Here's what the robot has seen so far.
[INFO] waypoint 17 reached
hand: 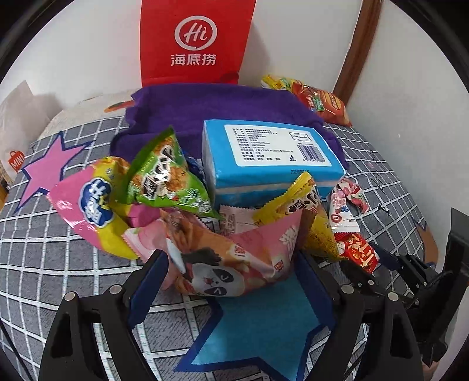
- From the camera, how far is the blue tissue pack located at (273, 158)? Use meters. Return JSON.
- {"result_m": 0.163}
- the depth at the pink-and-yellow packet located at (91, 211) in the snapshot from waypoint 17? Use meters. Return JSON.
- {"result_m": 0.108}
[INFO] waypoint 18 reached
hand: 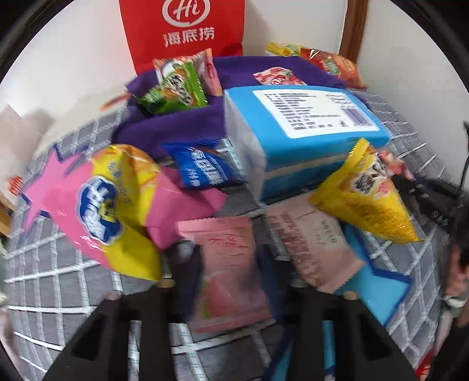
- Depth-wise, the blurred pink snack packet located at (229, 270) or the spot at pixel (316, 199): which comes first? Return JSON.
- {"result": "blurred pink snack packet located at (229, 270)"}
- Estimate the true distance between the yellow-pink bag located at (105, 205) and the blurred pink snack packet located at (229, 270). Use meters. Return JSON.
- {"result_m": 0.080}
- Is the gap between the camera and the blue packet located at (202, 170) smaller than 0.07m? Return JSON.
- {"result": false}
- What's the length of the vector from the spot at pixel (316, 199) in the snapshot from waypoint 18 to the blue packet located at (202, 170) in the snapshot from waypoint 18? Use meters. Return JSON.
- {"result_m": 0.088}
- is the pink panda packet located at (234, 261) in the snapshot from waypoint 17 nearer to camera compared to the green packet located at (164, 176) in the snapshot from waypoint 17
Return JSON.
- {"result": true}
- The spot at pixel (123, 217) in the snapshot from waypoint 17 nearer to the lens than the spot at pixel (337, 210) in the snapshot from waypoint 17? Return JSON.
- {"result": true}
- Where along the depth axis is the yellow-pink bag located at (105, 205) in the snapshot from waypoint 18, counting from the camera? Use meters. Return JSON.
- {"result_m": 0.079}
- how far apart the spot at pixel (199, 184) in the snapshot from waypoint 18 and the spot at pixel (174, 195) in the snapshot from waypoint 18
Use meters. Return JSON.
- {"result_m": 0.020}
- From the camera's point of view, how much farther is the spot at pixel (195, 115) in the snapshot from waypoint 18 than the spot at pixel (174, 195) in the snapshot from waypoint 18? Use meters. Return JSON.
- {"result_m": 0.043}
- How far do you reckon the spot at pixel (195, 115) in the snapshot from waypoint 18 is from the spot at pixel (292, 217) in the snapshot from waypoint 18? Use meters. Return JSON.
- {"result_m": 0.124}
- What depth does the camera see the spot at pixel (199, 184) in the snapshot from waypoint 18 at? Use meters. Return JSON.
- {"result_m": 0.123}
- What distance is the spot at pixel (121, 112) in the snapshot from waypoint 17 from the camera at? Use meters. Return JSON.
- {"result_m": 0.281}
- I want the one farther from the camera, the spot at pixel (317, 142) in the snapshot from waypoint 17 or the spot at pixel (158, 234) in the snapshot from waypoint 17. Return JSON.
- {"result": "spot at pixel (317, 142) in the snapshot from waypoint 17"}
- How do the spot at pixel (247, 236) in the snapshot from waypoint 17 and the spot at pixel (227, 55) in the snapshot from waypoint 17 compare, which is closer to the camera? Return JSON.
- {"result": "spot at pixel (247, 236) in the snapshot from waypoint 17"}
